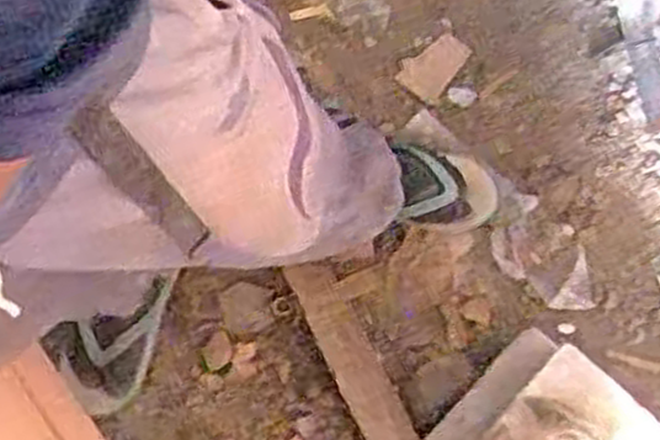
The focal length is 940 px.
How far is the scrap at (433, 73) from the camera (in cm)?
134.4
